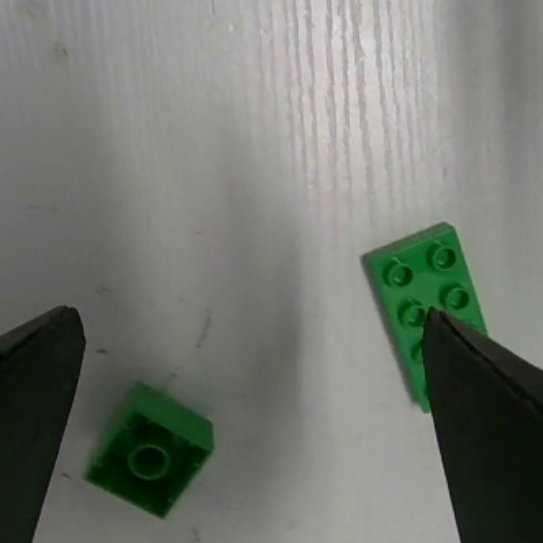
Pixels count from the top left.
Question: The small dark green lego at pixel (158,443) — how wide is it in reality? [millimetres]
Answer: 33 millimetres

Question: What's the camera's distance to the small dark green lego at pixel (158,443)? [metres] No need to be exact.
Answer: 0.21 metres

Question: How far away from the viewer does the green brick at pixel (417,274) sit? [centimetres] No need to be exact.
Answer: 22 centimetres

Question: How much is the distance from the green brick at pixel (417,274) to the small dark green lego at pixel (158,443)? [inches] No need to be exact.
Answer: 4 inches

